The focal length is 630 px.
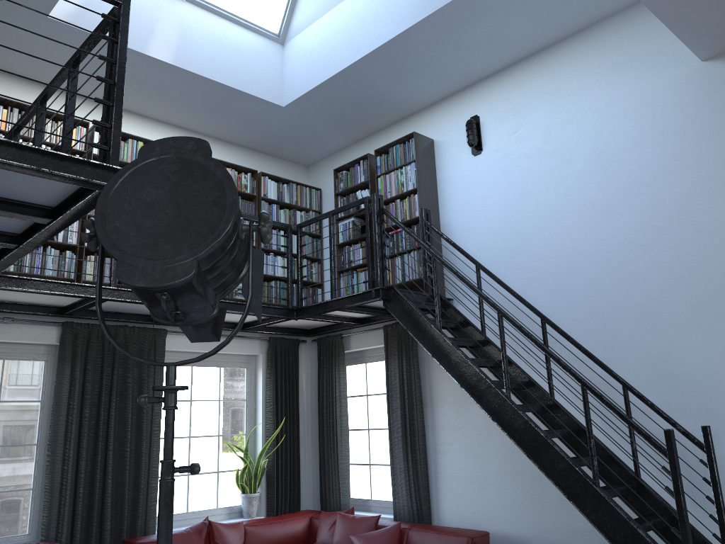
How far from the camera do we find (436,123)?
20.5 ft

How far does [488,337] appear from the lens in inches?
213

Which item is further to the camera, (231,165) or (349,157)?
(349,157)

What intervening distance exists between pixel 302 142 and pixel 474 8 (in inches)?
108

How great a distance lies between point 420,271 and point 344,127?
6.41 feet

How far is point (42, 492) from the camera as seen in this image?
16.6ft

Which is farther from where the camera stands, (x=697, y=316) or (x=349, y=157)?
(x=349, y=157)

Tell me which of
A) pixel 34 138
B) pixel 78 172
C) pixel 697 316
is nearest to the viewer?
pixel 78 172

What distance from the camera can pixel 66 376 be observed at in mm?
5194

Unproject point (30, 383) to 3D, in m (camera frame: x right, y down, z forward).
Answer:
(-2.76, 1.13, 5.21)

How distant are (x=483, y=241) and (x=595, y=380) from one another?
1549 mm

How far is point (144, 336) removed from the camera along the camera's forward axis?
18.8ft

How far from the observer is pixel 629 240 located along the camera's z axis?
4638 mm

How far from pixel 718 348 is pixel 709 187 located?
1091 mm

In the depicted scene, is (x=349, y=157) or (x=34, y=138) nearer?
(x=34, y=138)

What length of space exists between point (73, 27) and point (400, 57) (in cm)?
266

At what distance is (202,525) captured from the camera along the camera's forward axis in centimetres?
530

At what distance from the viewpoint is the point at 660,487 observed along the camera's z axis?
4210 mm

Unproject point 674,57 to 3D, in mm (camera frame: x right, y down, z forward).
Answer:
(2292, -1389, 4610)

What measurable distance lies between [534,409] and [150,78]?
14.1 feet

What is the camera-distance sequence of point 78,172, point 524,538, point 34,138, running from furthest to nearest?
point 524,538, point 34,138, point 78,172

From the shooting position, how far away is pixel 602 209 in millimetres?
4830

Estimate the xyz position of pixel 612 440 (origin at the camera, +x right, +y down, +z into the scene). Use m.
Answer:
(1.79, 1.39, 4.50)
